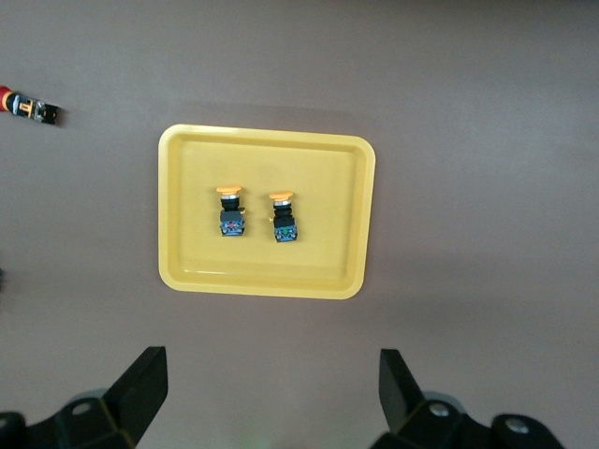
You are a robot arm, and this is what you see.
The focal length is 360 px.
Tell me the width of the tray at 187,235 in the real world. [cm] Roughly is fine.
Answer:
about 33 cm
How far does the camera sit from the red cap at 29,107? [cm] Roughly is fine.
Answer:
about 54 cm
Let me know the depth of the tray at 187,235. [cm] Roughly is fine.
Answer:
about 60 cm
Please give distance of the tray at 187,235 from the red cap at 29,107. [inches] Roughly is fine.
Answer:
about 12 in
